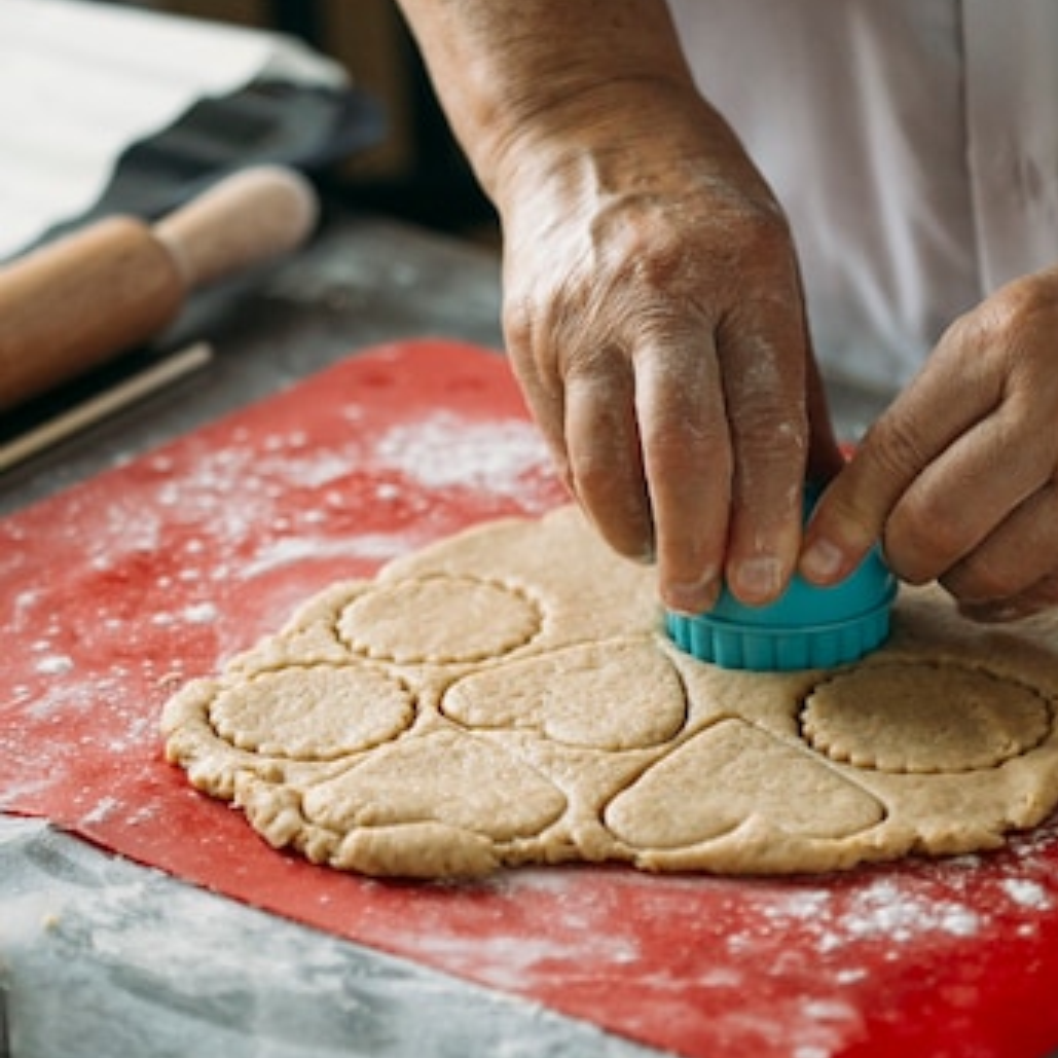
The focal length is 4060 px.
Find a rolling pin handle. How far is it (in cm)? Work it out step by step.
Pixel: (239, 223)
Edge pixels: (171, 254), (313, 189)
Size in the image = sqrt((313 - 171)**2 + (254 - 189)**2) = 156 px
Physical size ~ 6.0 cm
Distance from the camera = focal length * physical size / size in the image = 4060 * 6.0 / 156 = 156.2 cm
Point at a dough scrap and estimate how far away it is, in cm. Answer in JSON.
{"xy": [618, 729], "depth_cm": 123.4}
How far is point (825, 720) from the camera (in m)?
1.24
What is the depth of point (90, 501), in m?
1.41
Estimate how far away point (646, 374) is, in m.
1.21
